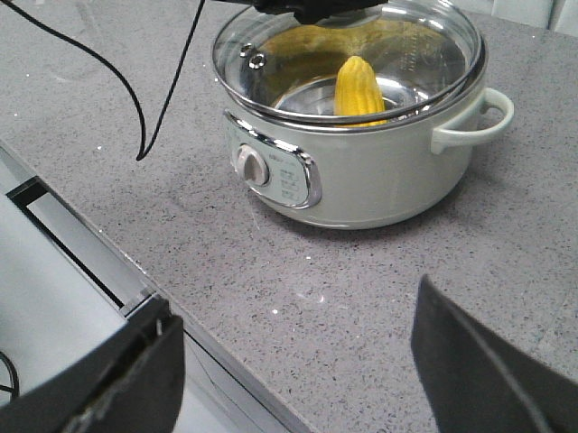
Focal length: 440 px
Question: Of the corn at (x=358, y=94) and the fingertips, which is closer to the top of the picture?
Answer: The corn at (x=358, y=94).

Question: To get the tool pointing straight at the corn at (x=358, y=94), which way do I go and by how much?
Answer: 2.5 inches to the right; 0.8 inches up.

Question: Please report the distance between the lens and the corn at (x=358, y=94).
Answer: 16.8 inches.

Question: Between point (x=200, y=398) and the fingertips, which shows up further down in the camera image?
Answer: Point (x=200, y=398).

